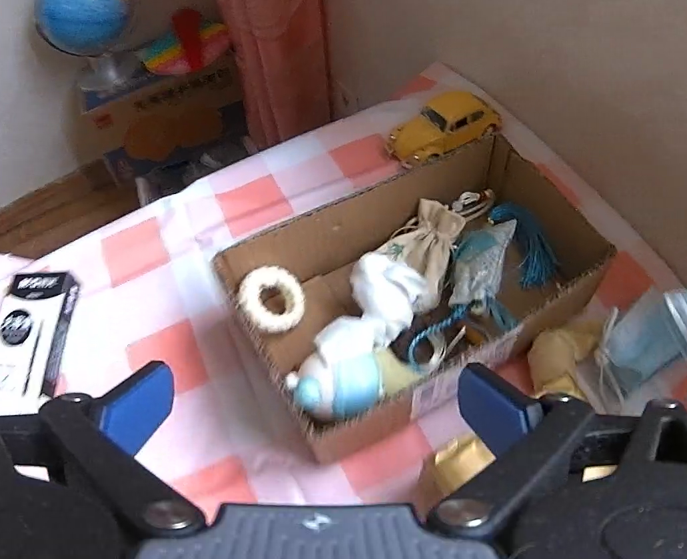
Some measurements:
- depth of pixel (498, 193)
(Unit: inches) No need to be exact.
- It's roughly 15 in from the lens.
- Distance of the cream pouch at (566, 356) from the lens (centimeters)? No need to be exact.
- 30 cm.
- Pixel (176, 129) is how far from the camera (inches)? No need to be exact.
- That's 39 in.
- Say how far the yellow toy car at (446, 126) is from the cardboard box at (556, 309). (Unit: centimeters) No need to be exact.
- I'd say 21 cm.
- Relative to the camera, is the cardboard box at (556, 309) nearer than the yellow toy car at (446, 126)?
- yes
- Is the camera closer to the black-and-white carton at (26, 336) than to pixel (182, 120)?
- yes
